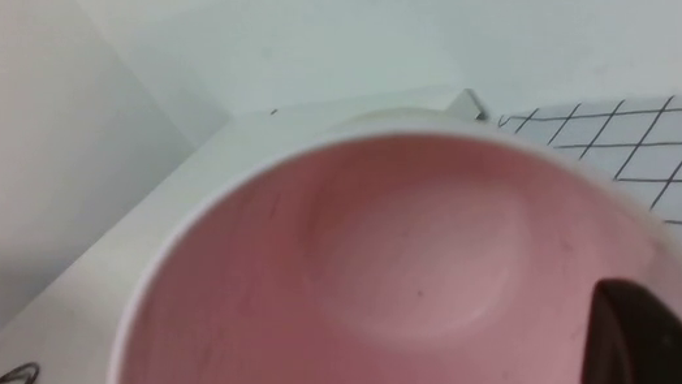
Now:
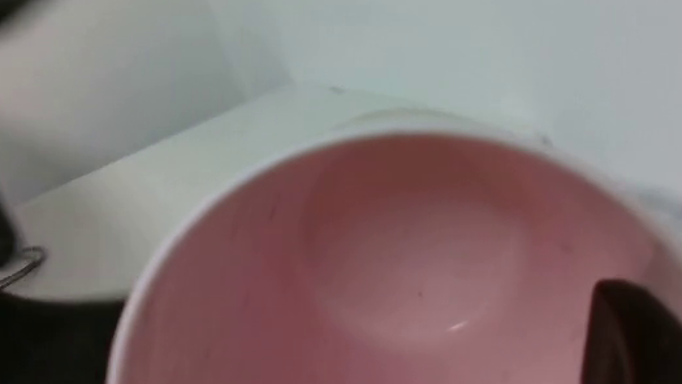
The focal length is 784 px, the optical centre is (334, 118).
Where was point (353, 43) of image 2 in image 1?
[267, 66]
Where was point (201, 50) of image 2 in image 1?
[132, 120]
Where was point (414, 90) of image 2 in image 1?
[338, 91]
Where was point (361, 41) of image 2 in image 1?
[273, 61]
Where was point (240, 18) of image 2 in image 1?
[157, 78]
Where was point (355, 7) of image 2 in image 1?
[256, 32]
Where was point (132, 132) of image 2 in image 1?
[90, 221]
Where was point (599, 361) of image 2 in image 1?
on the gripper
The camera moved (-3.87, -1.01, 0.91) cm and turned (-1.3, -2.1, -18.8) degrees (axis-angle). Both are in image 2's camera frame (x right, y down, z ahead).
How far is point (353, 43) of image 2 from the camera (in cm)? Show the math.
Match in image 1: (267, 66)
Lens distortion: small
Corrected for the turn = (267, 66) rotated by (1.3, 2.1, 18.8) degrees = (318, 34)
Parallax in x = 318 - 353 = -35 px
Pixels from centre = 318 - 334 = -16 px
Depth = (focal length * move right - pixels from centre * move ahead) / parallax = (784 * (-3.87) - (-16) * 0.91) / (-35) = (-3034.08 - (-14.56)) / (-35) = -3019.52 / (-35) = 86.3 cm
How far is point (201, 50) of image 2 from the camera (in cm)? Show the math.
Match in image 1: (132, 120)
Lens distortion: small
Corrected for the turn = (132, 120) rotated by (1.3, 2.1, 18.8) degrees = (175, 43)
Parallax in x = 175 - 201 = -26 px
Pixels from centre = 175 - 334 = -159 px
Depth = (focal length * move right - pixels from centre * move ahead) / parallax = (784 * (-3.87) - (-159) * 0.91) / (-26) = (-3034.08 - (-144.69)) / (-26) = -2889.39 / (-26) = 111.1 cm
